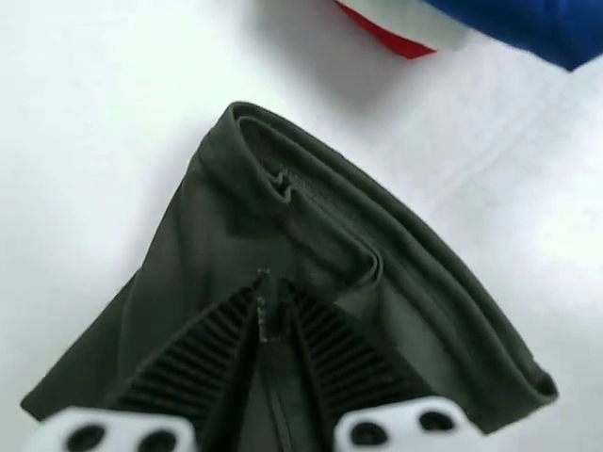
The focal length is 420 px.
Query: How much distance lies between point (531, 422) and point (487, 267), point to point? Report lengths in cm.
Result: I'd say 7.1 cm.
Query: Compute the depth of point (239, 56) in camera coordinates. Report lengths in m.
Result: Maybe 0.185 m.
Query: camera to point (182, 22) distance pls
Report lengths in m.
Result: It's roughly 0.186 m from the lens.
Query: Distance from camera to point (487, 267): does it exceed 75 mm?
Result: yes
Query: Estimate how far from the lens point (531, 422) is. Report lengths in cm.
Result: The depth is 18.7 cm.
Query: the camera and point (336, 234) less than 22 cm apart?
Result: yes
